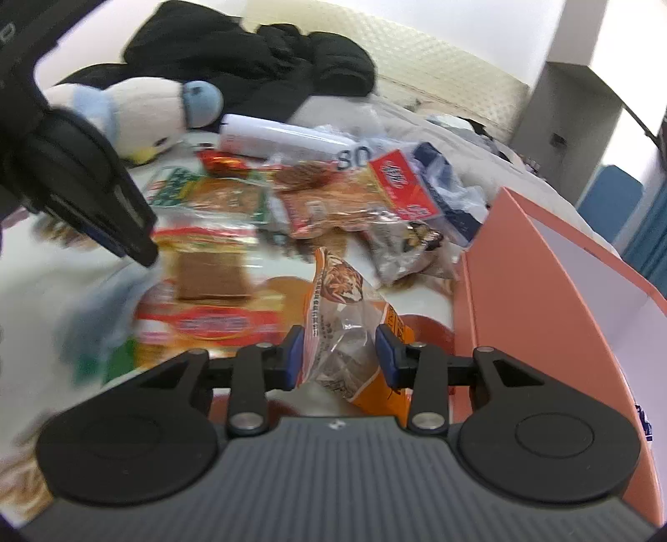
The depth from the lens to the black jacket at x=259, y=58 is 49 centimetres.
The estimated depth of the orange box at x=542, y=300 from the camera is 14 centimetres.
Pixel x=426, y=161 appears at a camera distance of 36 centimetres.
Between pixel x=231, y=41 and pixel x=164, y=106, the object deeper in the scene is pixel x=231, y=41.
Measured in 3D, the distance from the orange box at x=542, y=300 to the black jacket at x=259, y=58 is 59 centimetres.
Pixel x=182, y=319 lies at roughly 18 centimetres from the camera.
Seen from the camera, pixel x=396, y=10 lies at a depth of 136 centimetres.
